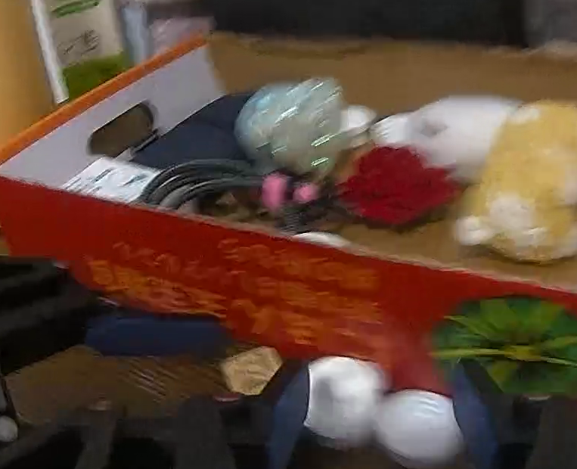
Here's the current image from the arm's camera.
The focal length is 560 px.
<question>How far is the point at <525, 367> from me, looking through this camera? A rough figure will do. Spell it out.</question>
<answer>one hundred sixty-eight millimetres</answer>
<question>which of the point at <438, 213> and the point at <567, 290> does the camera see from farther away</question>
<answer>the point at <438, 213></answer>
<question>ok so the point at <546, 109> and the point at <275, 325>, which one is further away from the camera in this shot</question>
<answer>the point at <546, 109></answer>
